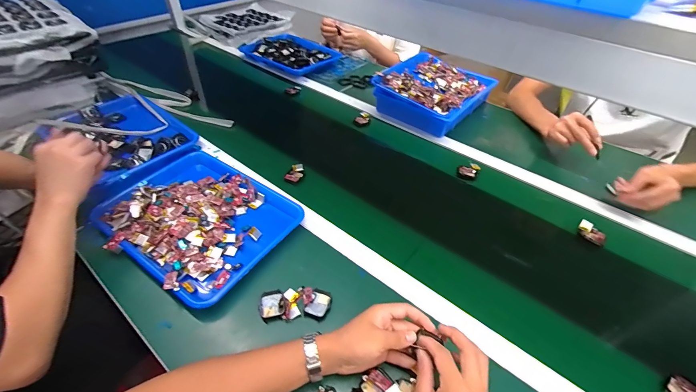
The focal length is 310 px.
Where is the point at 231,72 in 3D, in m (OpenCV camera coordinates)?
(-0.455, -0.482, 1.231)

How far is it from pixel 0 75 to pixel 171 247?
60.0 centimetres

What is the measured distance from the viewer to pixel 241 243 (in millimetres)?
558

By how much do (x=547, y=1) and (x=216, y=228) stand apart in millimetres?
555

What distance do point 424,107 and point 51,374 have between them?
3.090 feet

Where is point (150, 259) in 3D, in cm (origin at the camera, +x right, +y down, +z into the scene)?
(-32.9, 10.5, 52.5)

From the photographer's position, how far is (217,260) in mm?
526

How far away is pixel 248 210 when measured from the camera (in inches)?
24.39

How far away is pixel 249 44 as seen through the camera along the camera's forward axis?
116.2cm

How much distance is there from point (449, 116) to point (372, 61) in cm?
49.3

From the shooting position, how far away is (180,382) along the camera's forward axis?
1.173 feet

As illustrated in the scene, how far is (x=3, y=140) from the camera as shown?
71.7 cm

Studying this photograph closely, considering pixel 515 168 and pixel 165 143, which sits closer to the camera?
pixel 165 143

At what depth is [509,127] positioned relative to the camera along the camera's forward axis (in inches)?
35.41

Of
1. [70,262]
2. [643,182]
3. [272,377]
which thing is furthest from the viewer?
[643,182]

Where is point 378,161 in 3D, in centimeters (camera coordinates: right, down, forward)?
(12.0, -13.7, 124.5)

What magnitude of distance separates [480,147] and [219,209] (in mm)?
656

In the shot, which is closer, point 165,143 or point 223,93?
point 165,143

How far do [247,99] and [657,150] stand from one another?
1.34 m

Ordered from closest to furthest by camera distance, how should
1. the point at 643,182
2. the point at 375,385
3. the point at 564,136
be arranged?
the point at 375,385
the point at 643,182
the point at 564,136

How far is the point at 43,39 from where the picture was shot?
720mm

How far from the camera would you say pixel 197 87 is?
4.556ft

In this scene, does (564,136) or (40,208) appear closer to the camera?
(40,208)
